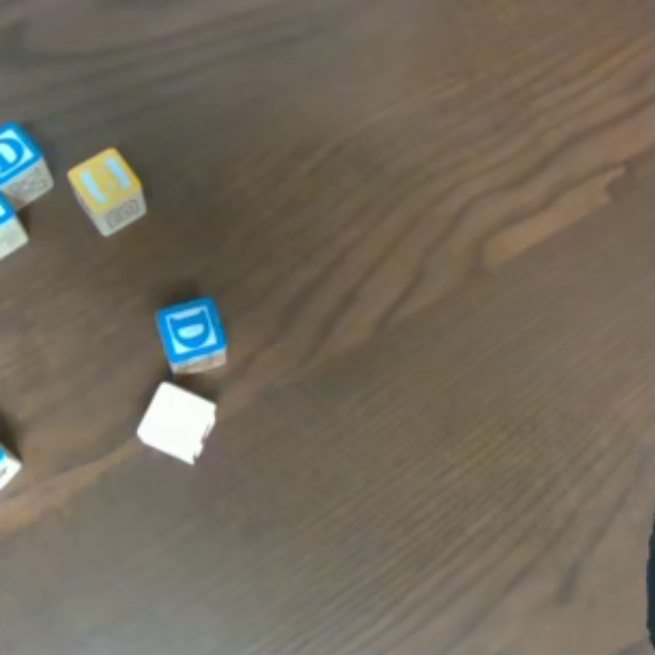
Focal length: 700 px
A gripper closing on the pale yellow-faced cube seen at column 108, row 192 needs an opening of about 3.4 cm.
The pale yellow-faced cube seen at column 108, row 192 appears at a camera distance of 39.0 cm.
